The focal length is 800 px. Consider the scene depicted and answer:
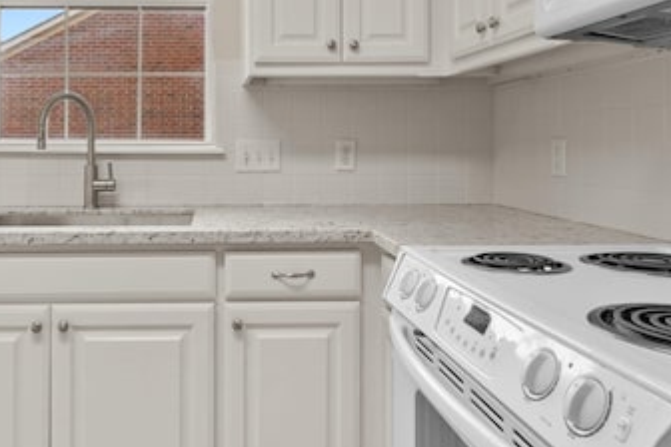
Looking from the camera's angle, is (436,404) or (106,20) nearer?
(436,404)

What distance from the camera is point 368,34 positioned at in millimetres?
2476

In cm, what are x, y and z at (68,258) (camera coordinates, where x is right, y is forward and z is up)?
(-68, 197, -9)

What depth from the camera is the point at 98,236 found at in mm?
1956

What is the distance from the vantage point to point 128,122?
2.83 metres

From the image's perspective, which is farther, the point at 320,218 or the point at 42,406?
the point at 320,218

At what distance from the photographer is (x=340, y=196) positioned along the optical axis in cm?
282

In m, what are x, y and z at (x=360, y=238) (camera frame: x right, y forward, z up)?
(0.06, 2.08, -0.04)

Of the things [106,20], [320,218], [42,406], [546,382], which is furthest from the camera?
[106,20]

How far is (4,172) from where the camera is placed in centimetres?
264

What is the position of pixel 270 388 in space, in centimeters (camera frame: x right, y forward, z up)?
(-17, 208, -43)

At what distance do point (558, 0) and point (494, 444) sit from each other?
844 millimetres

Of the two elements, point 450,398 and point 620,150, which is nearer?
point 450,398

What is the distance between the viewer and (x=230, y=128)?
276 cm

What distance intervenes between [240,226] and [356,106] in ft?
2.91

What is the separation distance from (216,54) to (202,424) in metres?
1.32

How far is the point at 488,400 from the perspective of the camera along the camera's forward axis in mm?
1068

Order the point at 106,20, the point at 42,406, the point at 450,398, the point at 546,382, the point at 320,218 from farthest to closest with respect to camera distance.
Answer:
the point at 106,20 → the point at 320,218 → the point at 42,406 → the point at 450,398 → the point at 546,382

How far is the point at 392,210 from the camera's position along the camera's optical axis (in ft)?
8.66

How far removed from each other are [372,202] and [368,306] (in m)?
0.79

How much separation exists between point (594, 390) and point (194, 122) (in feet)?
7.36

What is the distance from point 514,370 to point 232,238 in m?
1.14

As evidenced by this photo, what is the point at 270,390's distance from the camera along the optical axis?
208 centimetres
